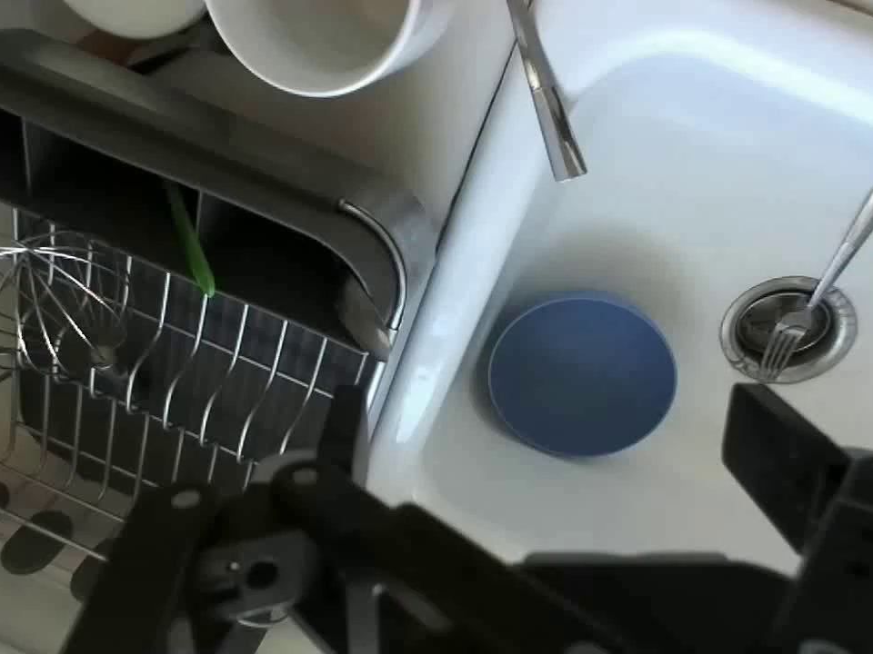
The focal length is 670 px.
Give the depth of the fork at pixel (841,250) relative to the camera. -> approx. 22.5 inches
Width of the blue bowl at pixel (582,377) please. -> approx. 6.9 inches
